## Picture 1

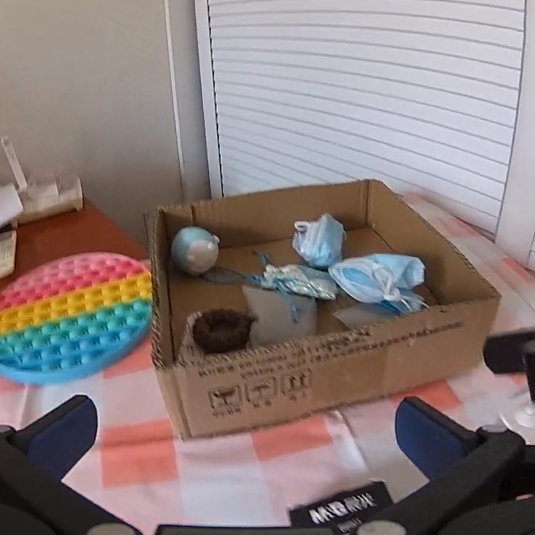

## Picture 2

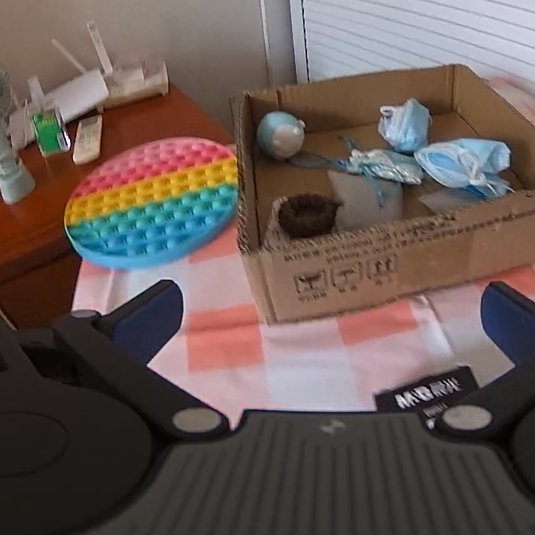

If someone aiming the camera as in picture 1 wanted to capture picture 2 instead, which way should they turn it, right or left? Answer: left
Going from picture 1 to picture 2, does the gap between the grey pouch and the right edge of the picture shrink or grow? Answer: shrink
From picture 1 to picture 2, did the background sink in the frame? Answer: no
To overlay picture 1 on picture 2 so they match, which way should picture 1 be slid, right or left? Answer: right
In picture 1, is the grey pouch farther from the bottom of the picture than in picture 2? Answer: no
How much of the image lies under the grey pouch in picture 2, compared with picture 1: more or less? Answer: more
